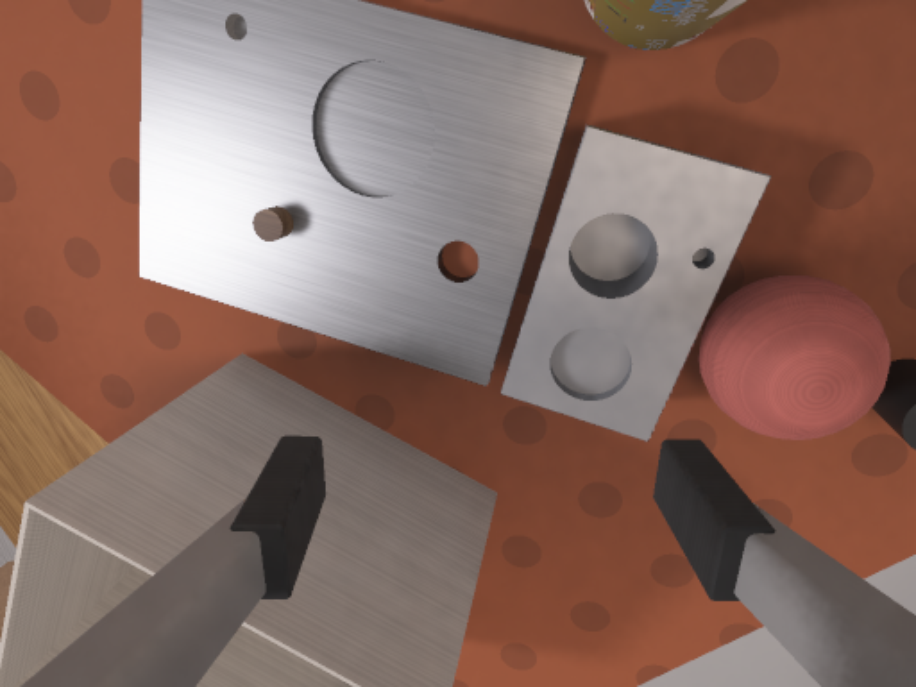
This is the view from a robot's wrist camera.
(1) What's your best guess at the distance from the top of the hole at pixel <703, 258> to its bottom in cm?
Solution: 1 centimeter.
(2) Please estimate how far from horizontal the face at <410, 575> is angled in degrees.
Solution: 90 deg.
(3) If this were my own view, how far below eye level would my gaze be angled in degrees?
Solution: 66 deg.
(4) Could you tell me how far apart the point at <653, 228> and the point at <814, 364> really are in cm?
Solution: 6 centimeters.
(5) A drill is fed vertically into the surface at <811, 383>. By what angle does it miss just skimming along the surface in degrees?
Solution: 82 deg.
